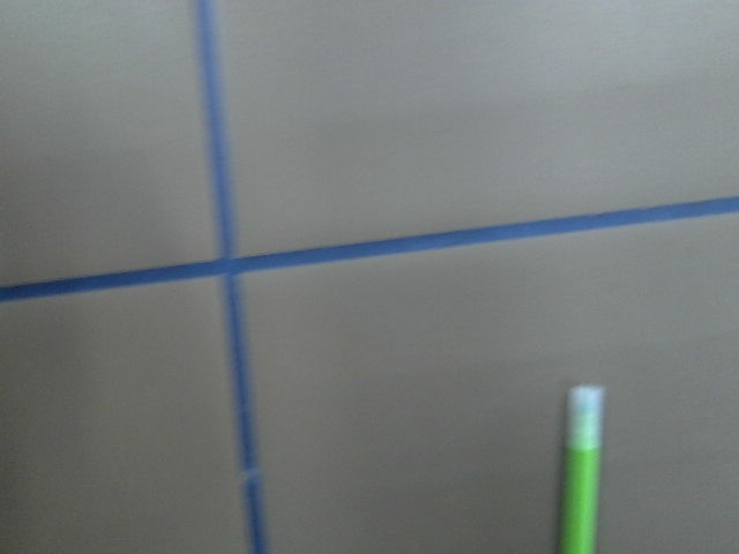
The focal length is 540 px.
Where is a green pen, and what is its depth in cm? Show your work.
Pixel: (586, 398)
Edges: (565, 469), (599, 470)
Apparent size = √((599 − 565)² + (470 − 469)²) = 34 px
Physical size ≈ 2.2 cm
Distance = focal length × physical size / apparent size = 540 × 2.2 / 34 = 34.9 cm
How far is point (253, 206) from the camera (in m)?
0.347
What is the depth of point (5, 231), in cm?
34.9
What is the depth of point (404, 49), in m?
0.343
